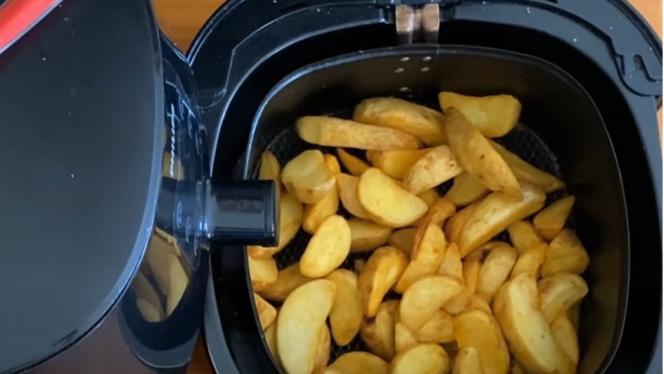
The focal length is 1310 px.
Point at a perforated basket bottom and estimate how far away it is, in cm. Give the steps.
Pixel: (299, 145)
Edges: (275, 255), (548, 151)
Apparent size = sqrt((548 - 275)**2 + (255 - 151)**2) = 292 px
Physical size ~ 18.3 cm
Depth = focal length * physical size / apparent size = 1310 * 18.3 / 292 = 82.1 cm
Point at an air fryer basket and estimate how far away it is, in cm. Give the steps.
Pixel: (537, 141)
Edges: (306, 67), (628, 230)
Apparent size = sqrt((628 - 306)**2 + (230 - 67)**2) = 361 px
Physical size ~ 21.5 cm
Depth = focal length * physical size / apparent size = 1310 * 21.5 / 361 = 78.0 cm
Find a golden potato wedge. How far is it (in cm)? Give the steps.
Pixel: (351, 134)
Edges: (296, 126), (419, 143)
Apparent size = sqrt((419 - 296)**2 + (143 - 126)**2) = 124 px
Physical size ~ 7.4 cm
Depth = focal length * physical size / apparent size = 1310 * 7.4 / 124 = 78.2 cm
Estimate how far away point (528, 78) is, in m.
0.783
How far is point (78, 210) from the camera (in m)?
0.583
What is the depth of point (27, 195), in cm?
58.3
